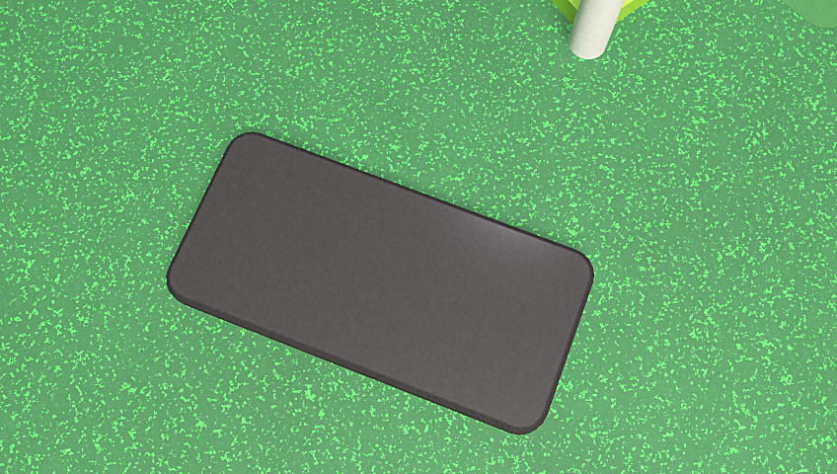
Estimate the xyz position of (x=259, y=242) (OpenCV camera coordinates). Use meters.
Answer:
(-0.057, 0.002, 0.334)

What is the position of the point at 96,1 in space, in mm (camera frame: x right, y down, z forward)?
(-129, -94, 372)

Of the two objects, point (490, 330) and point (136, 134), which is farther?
point (136, 134)

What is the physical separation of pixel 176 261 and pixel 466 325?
106 mm

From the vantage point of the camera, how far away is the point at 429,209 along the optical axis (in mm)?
338

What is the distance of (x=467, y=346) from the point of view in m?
0.324

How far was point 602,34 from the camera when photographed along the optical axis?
0.347 m

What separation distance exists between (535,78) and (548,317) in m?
0.097

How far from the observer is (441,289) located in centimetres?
32.9

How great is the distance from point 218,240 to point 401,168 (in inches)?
2.87

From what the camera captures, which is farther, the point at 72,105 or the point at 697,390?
the point at 72,105

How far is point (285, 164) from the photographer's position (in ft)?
1.126

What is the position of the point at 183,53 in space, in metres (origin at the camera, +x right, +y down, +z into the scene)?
(-0.093, -0.072, 0.366)

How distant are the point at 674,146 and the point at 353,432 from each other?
0.528 feet

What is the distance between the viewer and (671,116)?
0.358 metres

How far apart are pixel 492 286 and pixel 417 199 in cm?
4.2

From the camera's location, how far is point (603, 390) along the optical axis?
12.88 inches

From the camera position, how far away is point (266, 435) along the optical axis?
32.3 centimetres

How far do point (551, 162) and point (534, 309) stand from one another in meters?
0.060

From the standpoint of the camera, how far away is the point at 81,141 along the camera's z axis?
35.5 centimetres
